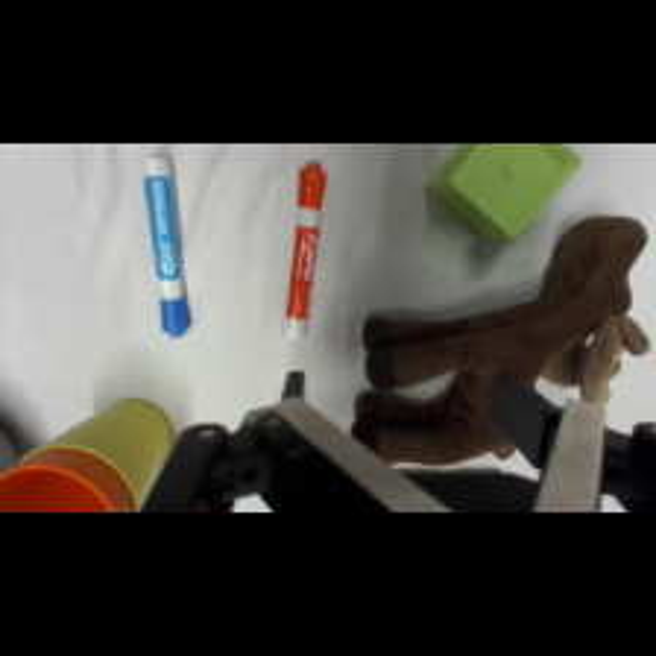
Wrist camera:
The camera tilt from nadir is 14°.
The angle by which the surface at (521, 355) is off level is 2°.
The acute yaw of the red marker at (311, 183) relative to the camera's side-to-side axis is 83°.
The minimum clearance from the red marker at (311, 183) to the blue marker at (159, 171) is 7.3 cm.
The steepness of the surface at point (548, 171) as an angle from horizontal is 7°.
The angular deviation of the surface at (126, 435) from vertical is 6°.
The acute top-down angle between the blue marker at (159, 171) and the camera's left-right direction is 89°.
